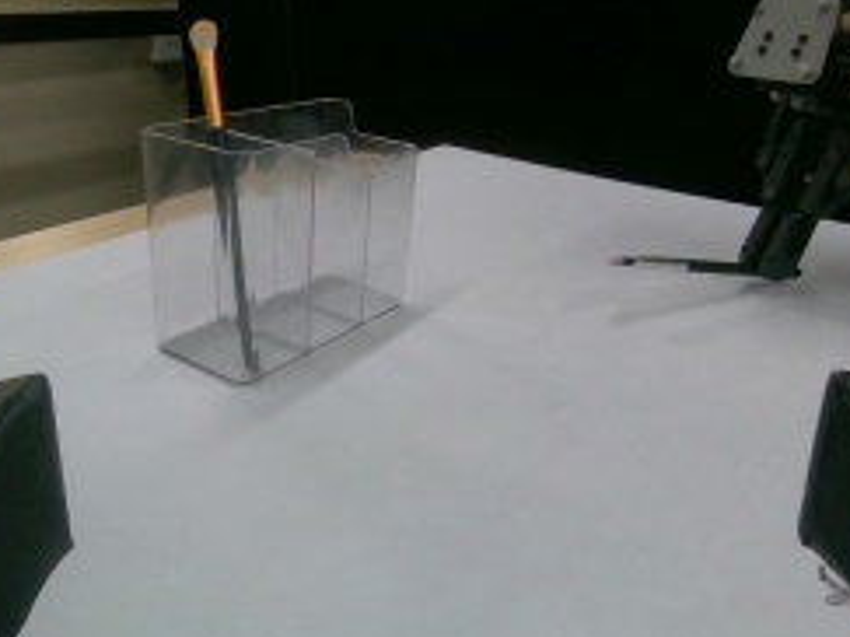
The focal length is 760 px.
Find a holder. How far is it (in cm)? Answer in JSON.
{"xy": [281, 190], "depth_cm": 30.3}
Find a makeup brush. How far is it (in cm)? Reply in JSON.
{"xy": [204, 29], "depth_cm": 33.4}
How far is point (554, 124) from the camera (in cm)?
129.0
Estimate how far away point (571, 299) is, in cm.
43.6
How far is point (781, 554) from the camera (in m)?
0.250
